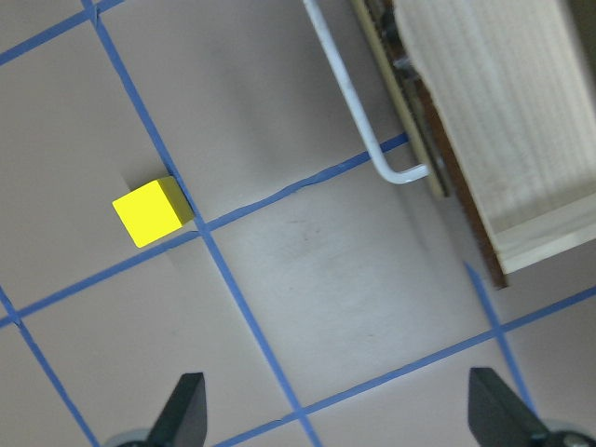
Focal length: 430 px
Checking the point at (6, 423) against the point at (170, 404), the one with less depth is the point at (170, 404).
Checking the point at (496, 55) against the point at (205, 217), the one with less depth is the point at (496, 55).
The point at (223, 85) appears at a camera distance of 17.0 inches.
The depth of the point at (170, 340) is 18.9 inches.
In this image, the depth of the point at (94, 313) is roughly 18.7 inches.
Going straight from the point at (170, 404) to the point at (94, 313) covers 15.9 inches.
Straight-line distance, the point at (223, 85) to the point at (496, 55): 9.8 inches.
